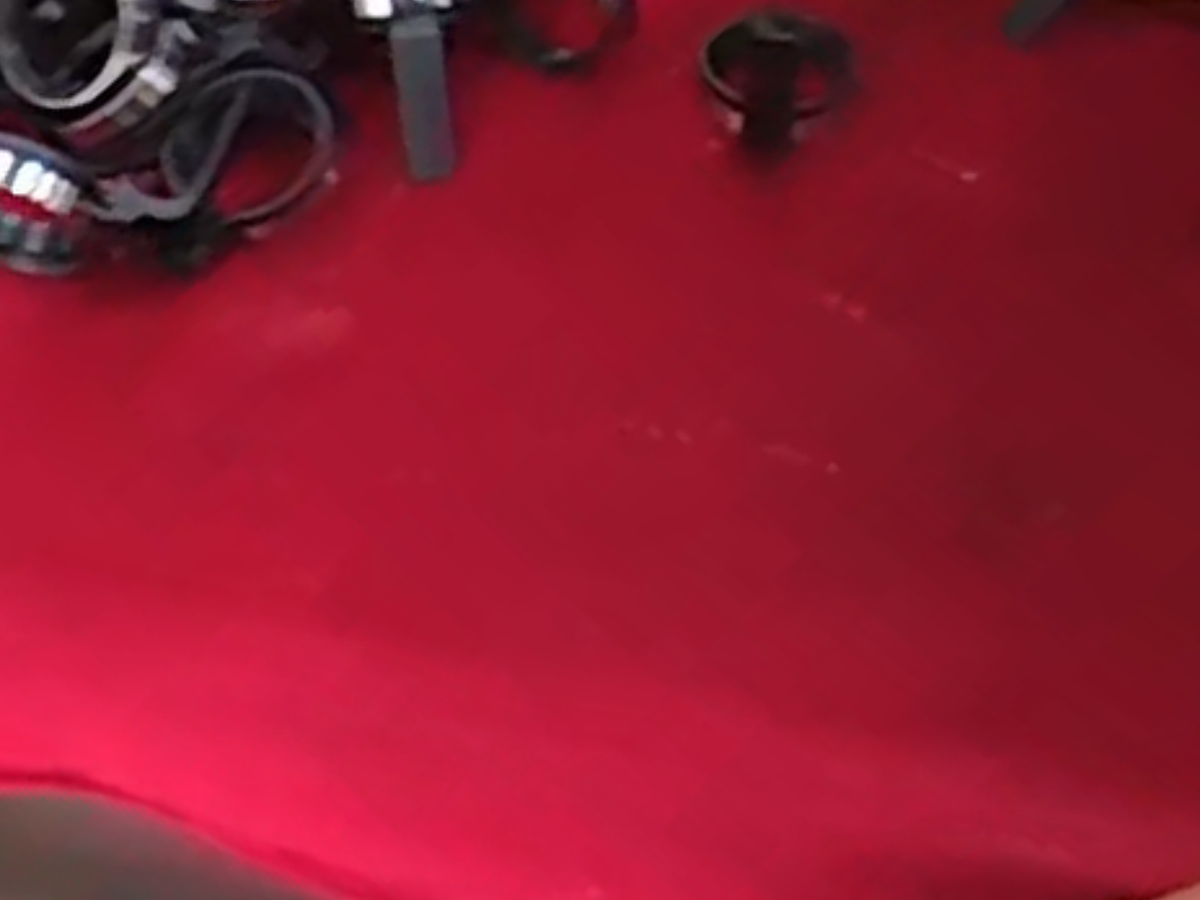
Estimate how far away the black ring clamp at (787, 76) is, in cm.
74.4
